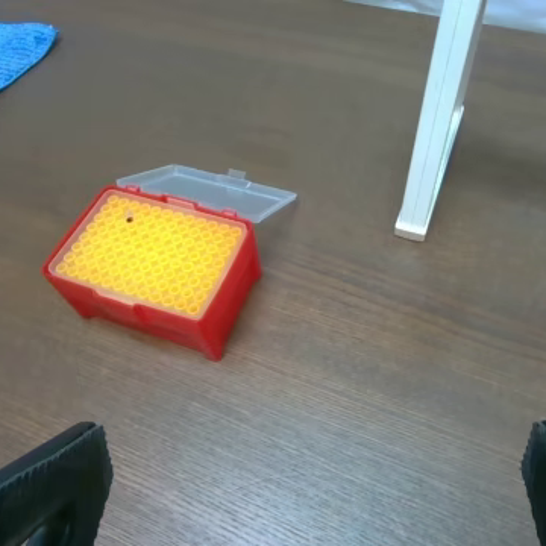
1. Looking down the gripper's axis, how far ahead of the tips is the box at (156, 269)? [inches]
8.5 in
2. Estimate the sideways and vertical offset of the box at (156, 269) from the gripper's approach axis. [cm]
left by 10.8 cm and down by 7.3 cm
